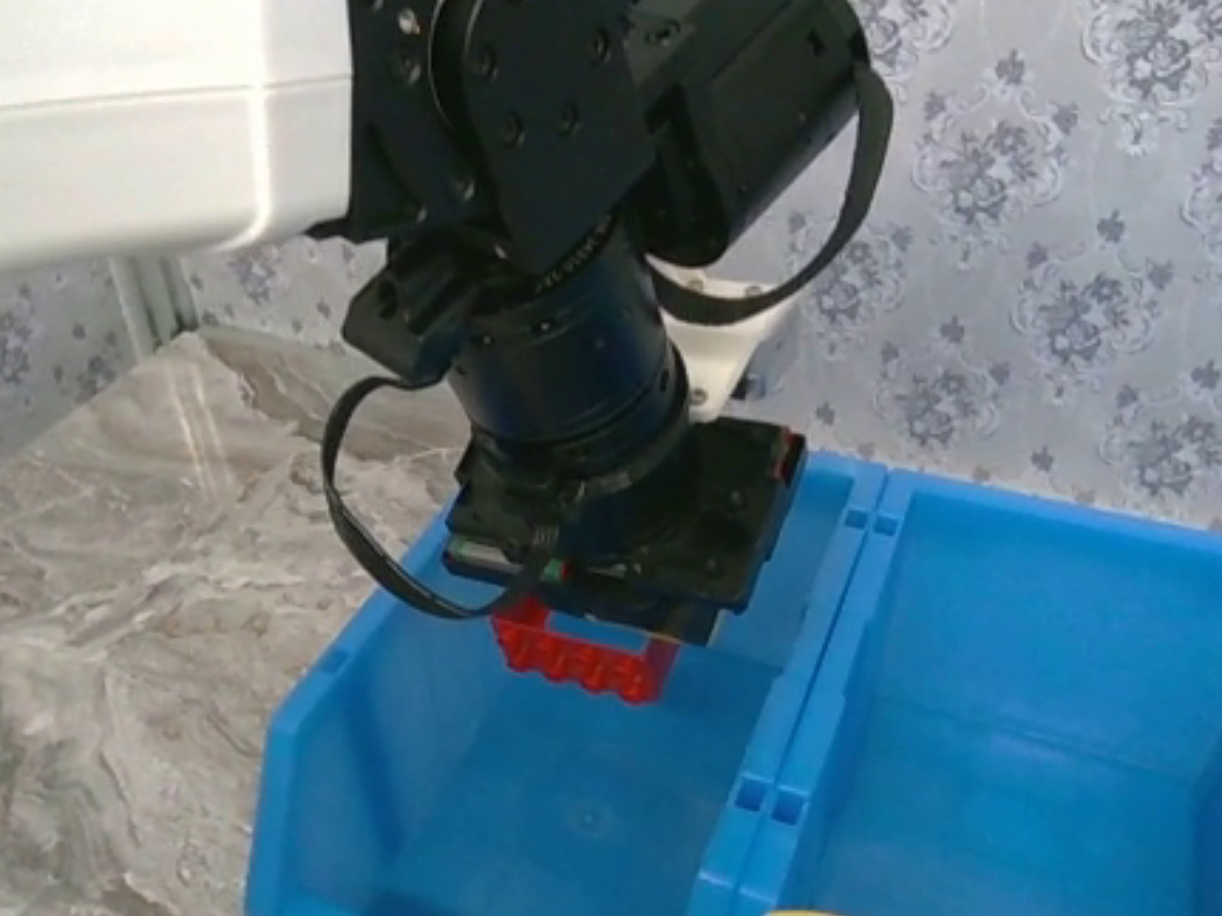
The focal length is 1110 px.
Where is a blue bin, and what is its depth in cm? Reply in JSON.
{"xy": [503, 857], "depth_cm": 43.1}
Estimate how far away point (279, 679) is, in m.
0.519
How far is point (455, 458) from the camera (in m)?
0.646
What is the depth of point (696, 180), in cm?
25.5
